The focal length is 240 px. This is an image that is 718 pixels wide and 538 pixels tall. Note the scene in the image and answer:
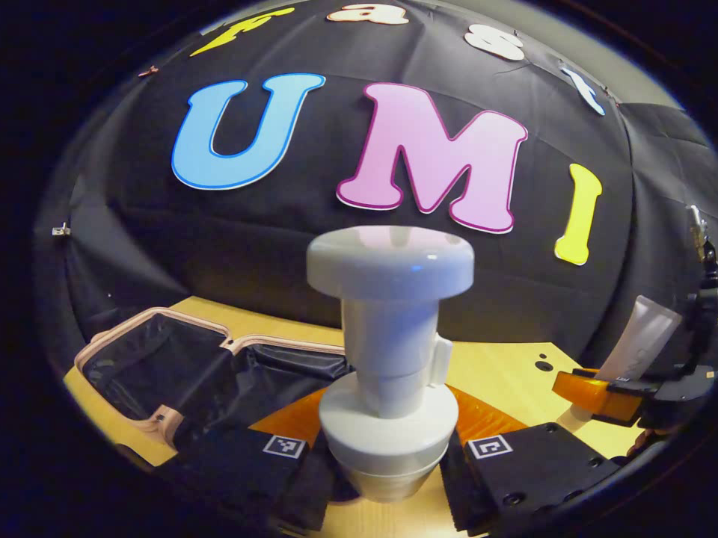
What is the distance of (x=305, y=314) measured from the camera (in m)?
0.54

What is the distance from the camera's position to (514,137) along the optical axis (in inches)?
13.98

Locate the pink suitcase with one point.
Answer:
[158,358]

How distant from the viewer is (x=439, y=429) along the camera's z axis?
6.8 centimetres

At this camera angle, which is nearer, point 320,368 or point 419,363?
point 419,363

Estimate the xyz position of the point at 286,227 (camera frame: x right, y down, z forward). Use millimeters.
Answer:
(-140, -89, 438)

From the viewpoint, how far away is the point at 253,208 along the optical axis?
1.390 ft

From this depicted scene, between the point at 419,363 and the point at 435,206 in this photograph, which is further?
the point at 435,206

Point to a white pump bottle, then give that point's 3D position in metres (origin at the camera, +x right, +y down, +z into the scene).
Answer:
[391, 358], at (0.008, 0.028, 0.061)

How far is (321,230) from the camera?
0.44 metres

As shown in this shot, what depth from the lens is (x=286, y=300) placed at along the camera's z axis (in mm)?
524

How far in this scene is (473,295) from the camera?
472 millimetres

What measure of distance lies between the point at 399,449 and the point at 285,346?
0.37m

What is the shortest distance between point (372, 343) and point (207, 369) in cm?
34.6

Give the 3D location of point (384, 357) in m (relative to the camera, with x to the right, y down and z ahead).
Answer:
(0.007, 0.028, 0.061)

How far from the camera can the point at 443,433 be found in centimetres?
6.6

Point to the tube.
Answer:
(641, 340)

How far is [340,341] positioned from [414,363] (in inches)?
19.19

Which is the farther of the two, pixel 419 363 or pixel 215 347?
pixel 215 347

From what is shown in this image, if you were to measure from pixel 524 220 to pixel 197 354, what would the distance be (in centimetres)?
69.4
